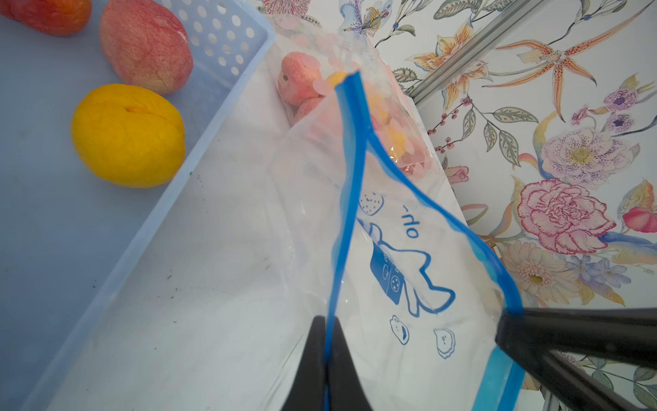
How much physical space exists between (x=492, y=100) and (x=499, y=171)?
167mm

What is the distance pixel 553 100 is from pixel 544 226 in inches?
10.05

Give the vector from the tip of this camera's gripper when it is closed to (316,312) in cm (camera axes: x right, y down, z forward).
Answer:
(-0.9, 5.6, 13.8)

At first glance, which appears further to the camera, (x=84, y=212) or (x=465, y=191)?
(x=465, y=191)

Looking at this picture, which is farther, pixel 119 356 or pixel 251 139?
pixel 251 139

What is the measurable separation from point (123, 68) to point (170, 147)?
0.279ft

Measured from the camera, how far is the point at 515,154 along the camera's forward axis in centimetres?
54.3

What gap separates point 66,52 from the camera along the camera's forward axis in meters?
0.185

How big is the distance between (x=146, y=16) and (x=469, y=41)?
0.693 meters

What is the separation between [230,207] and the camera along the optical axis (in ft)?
0.729

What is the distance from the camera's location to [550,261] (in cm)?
50.1

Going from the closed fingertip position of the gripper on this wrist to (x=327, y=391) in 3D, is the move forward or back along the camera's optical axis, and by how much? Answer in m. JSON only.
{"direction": "back", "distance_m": 0.031}

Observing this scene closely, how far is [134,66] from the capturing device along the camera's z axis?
0.592 feet

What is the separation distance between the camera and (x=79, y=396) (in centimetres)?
13.0

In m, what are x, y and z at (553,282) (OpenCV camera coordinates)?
(0.495, 0.167, 0.498)

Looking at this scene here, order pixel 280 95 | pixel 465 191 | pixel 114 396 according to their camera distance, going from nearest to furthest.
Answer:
pixel 114 396 < pixel 280 95 < pixel 465 191

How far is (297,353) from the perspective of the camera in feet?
0.689

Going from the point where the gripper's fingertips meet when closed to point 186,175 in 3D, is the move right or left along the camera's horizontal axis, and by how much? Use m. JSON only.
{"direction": "left", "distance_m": 0.078}

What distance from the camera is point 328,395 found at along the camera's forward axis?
0.215ft

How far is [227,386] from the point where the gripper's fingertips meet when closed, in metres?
0.132

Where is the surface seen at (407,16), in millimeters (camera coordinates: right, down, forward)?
(176, -367, 491)

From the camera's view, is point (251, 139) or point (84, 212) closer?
point (84, 212)

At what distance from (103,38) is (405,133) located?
0.356 metres

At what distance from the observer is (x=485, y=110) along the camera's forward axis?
0.588 m

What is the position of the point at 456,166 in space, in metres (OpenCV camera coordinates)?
(0.366, -0.088, 0.640)

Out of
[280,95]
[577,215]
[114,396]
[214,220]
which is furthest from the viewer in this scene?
[577,215]

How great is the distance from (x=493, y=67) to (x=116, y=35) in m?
0.729
